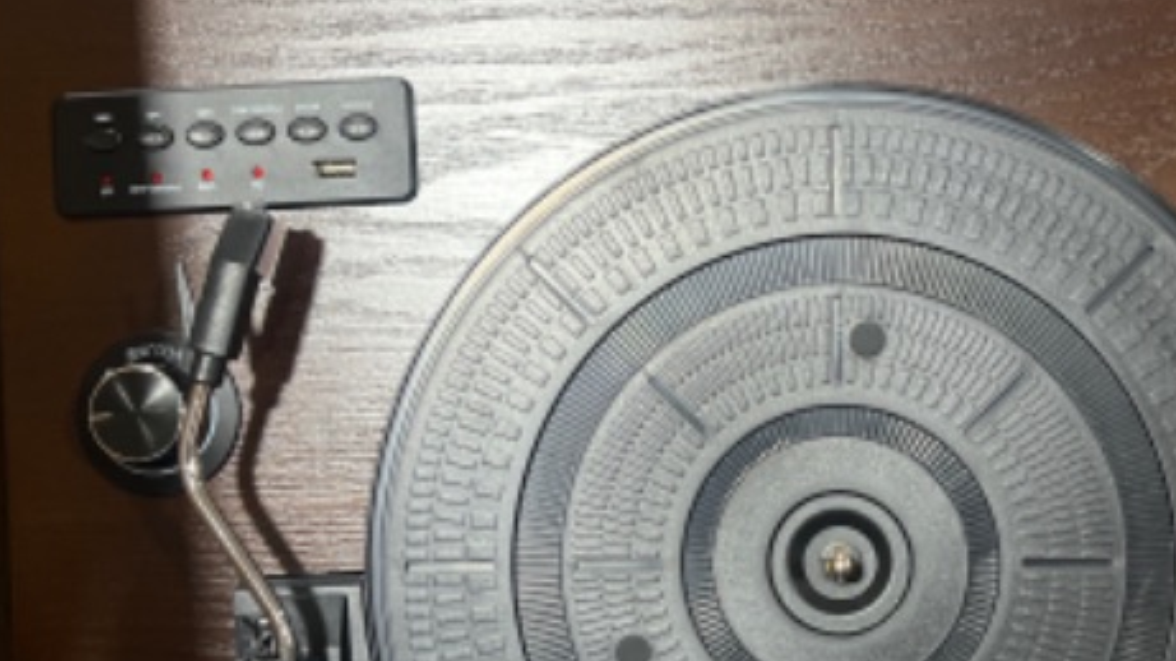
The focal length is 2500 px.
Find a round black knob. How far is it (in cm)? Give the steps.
Pixel: (149, 417)
Edge pixels: (88, 371), (220, 468)
Size in the image = sqrt((220 - 88)^2 + (468 - 371)^2) = 164 px
True size ≈ 3.9 cm
Depth = focal length * true size / size in the image = 2500 * 3.9 / 164 = 59.5 cm
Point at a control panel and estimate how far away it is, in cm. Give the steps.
Pixel: (233, 149)
Edge pixels: (52, 159), (417, 139)
Size in the image = sqrt((417 - 52)^2 + (159 - 139)^2) = 366 px
True size ≈ 8.7 cm
Depth = focal length * true size / size in the image = 2500 * 8.7 / 366 = 59.4 cm
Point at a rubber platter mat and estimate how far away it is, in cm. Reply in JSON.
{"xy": [853, 565], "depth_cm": 56.9}
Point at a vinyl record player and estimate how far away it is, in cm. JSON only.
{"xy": [751, 511], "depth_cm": 57.2}
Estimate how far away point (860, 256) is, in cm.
57.4
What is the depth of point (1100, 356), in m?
0.570
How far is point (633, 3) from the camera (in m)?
0.596
